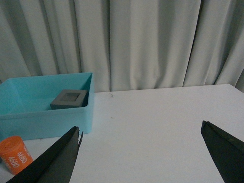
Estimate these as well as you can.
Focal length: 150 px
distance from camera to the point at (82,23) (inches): 19.5
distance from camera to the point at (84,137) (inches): 17.4
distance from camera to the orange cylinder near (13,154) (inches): 12.4
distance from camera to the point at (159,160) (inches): 14.7
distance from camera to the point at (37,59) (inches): 22.3
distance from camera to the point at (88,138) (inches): 17.3
